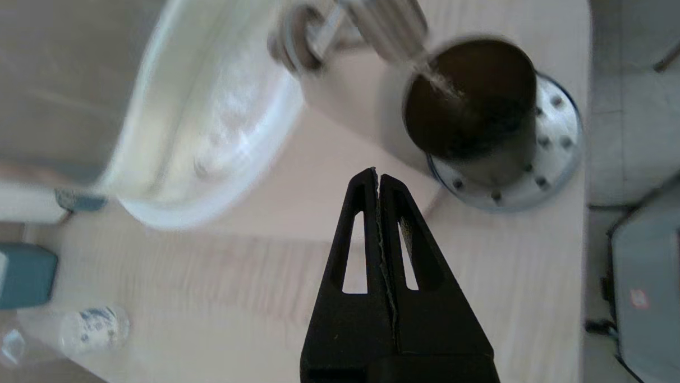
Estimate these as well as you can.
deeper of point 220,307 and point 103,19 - Point 220,307
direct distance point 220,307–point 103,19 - 45 cm
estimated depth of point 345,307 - 8 cm
